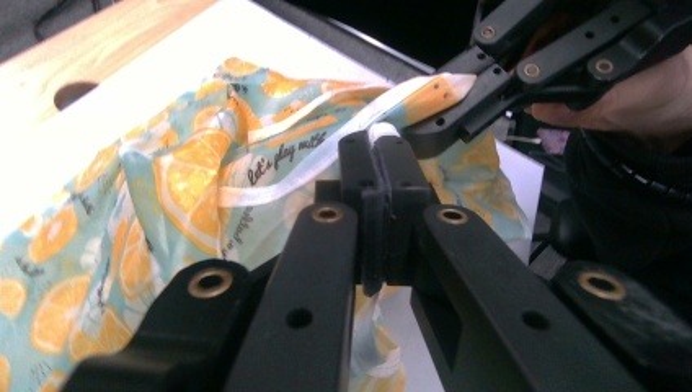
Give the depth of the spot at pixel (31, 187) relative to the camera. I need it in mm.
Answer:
approximately 291 millimeters
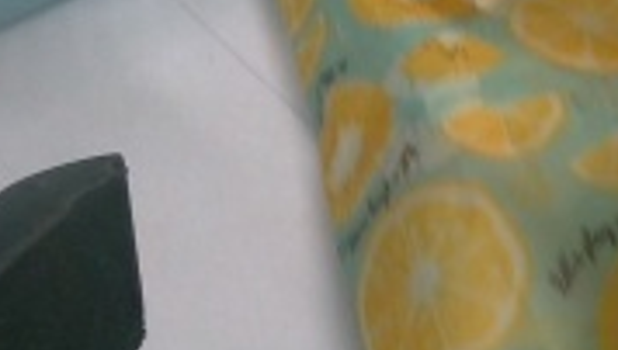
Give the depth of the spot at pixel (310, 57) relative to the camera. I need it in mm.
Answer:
approximately 264 millimeters
